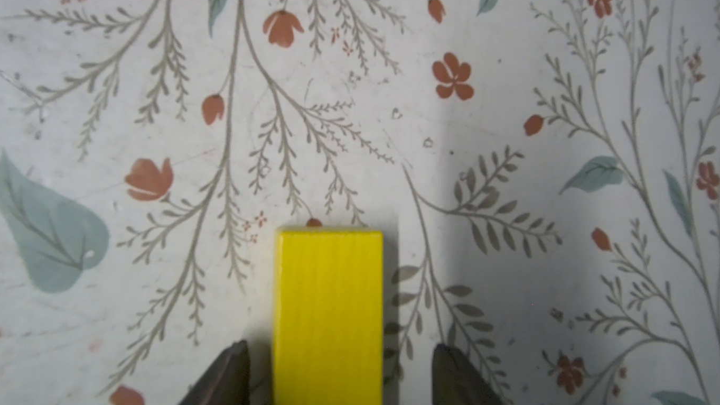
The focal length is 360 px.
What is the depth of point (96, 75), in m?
0.095
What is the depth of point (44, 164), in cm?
9.0
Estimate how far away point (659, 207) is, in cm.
14.9
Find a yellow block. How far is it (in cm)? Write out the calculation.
Pixel: (327, 312)
Edges: (272, 358), (382, 359)
Span in the image = √((382 - 272)² + (359 - 358)²) = 110 px
True span ≈ 2.7 cm
Depth = focal length × true span / span in the image = 360 × 2.7 / 110 = 8.8 cm
